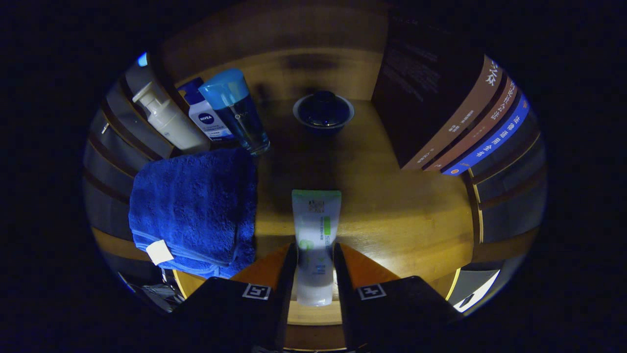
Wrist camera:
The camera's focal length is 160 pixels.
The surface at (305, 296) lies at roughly 11.1 cm from the camera.
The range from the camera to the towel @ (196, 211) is 11.7 cm.
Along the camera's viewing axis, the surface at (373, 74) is 19.1 cm out.
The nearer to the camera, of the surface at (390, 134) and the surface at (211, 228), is the surface at (211, 228).
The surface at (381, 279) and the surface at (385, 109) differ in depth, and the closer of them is the surface at (381, 279).
